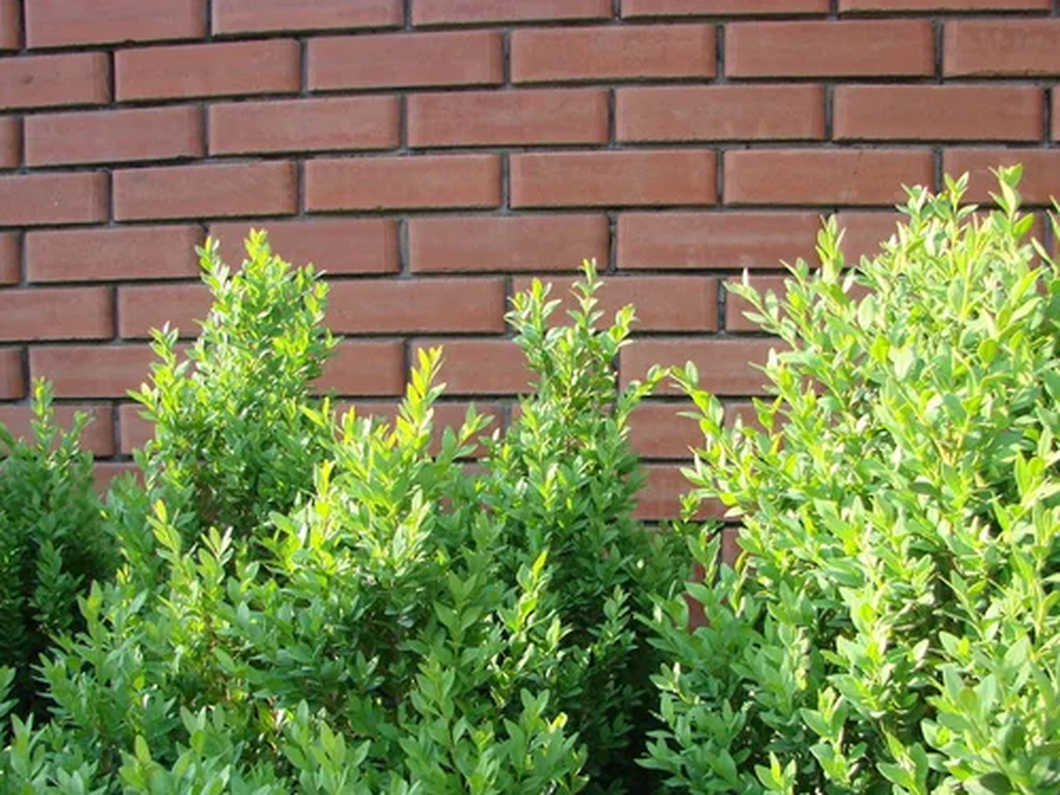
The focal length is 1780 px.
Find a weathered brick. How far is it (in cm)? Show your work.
Position in the image: (939, 113)
Edges: (835, 111), (1041, 113)
Span in pixels = sqrt((1041 - 835)^2 + (113 - 111)^2) = 206 px
Real span ≈ 23.9 cm
Distance from the camera = focal length * real span / span in pixels = 1780 * 23.9 / 206 = 206.5 cm
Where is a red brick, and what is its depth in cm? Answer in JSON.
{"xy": [1052, 47], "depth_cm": 205.1}
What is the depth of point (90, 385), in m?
2.26
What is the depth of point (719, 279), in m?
2.12
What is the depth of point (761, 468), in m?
1.53
